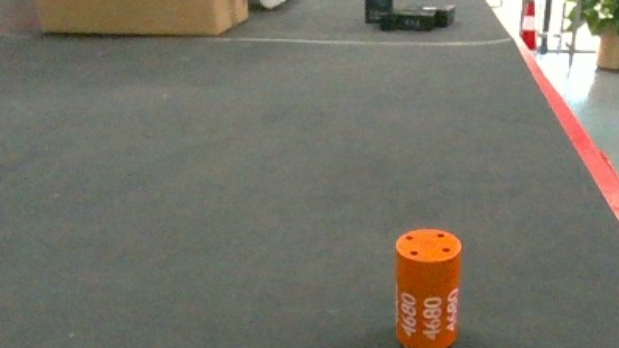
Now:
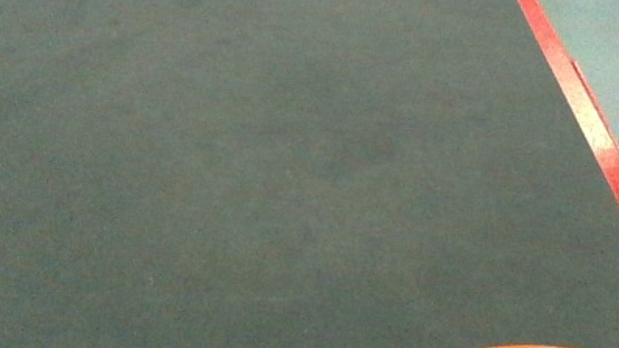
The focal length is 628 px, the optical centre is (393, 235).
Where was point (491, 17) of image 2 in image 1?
[530, 124]
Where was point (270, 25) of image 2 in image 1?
[339, 131]
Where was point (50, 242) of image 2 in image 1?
[156, 271]
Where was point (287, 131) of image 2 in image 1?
[350, 201]
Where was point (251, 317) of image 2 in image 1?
[313, 321]
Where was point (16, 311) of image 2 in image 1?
[128, 313]
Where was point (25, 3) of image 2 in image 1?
[145, 120]
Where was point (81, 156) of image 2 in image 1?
[183, 217]
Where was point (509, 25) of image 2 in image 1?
[545, 129]
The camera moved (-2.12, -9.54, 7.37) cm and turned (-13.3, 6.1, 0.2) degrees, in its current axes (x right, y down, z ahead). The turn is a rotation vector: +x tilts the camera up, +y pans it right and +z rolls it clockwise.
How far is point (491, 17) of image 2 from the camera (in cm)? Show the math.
In image 1: (530, 124)
Lens distortion: small
With the camera's turn undone = (530, 124) rotated by (13.3, -6.1, -0.2) degrees = (468, -33)
Disparity in y = -33 - 17 = -50 px
Pixels from centre = -33 - 235 = -268 px
Depth = (focal length · move down - pixels from centre · move ahead) / disparity = (628 · (-9.54) - (-268) · 7.37) / (-50) = (-5991.12 - (-1975.16)) / (-50) = -4015.96 / (-50) = 80.3 cm
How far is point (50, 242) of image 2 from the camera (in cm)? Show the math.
In image 1: (156, 271)
Lens distortion: small
With the camera's turn undone = (156, 271) rotated by (13.3, -6.1, -0.2) degrees = (72, 123)
Disparity in y = 123 - 242 = -119 px
Pixels from centre = 123 - 235 = -112 px
Depth = (focal length · move down - pixels from centre · move ahead) / disparity = (628 · (-9.54) - (-112) · 7.37) / (-119) = (-5991.12 - (-825.44)) / (-119) = -5165.68 / (-119) = 43.4 cm
